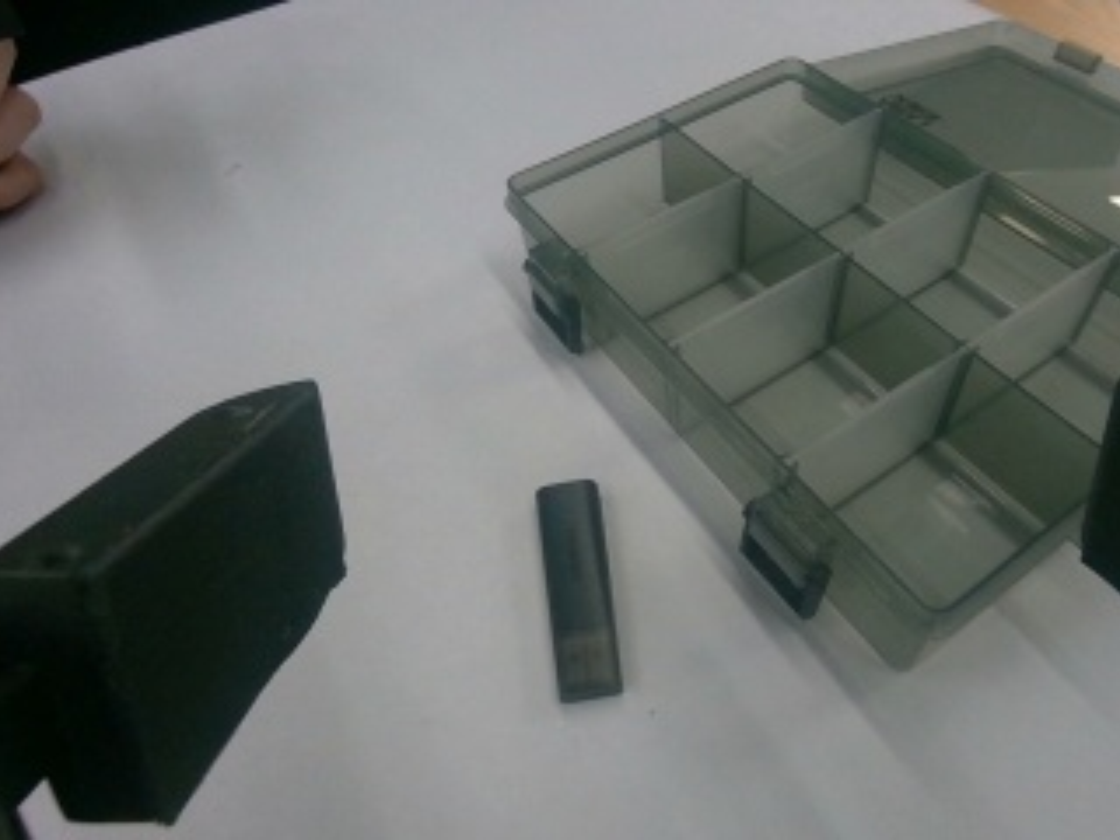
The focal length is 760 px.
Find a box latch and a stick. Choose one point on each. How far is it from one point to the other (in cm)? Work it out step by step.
Box latch: at (785, 554), depth ~ 18.6 cm
Stick: at (582, 589), depth ~ 20.1 cm
Difference in the image plane ~ 5.2 cm
Depth difference = 20.1 - 18.6 = 1.5 cm
Total distance = sqrt(difference in the image plane**2 + depth difference**2) = sqrt(5.2**2 + 1.5**2) = 5.4 cm
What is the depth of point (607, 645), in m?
0.193
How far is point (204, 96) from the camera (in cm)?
38.8
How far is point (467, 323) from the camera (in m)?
0.276
